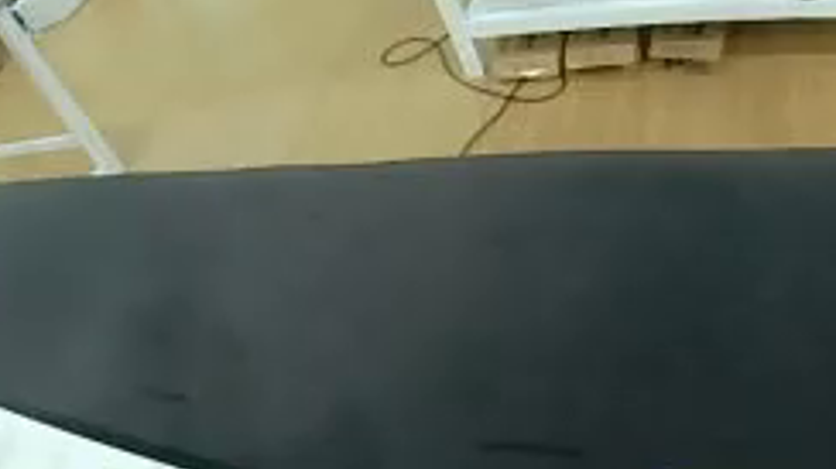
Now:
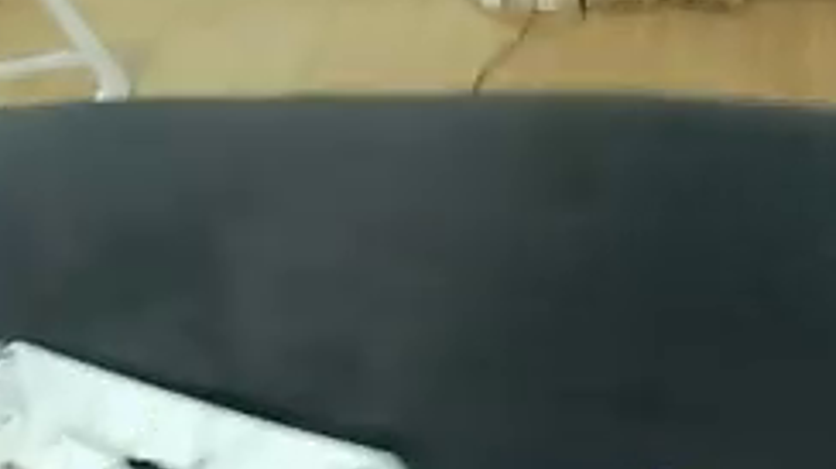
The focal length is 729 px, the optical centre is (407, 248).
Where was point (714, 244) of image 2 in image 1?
[631, 289]
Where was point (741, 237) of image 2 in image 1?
[659, 281]
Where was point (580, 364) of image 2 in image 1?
[496, 411]
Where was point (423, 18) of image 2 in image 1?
[409, 93]
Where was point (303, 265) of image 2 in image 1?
[245, 326]
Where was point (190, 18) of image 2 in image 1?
[182, 99]
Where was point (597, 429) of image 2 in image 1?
out of view
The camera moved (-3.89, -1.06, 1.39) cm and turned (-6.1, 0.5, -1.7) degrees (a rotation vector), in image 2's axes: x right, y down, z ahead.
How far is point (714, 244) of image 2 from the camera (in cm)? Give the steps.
Same point in image 1: (631, 289)
Lens distortion: too large to triangulate
Depth by eye ≈ 30.7 cm
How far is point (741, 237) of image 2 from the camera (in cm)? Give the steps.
Same point in image 1: (659, 281)
Lens distortion: too large to triangulate
Depth by eye ≈ 30.3 cm
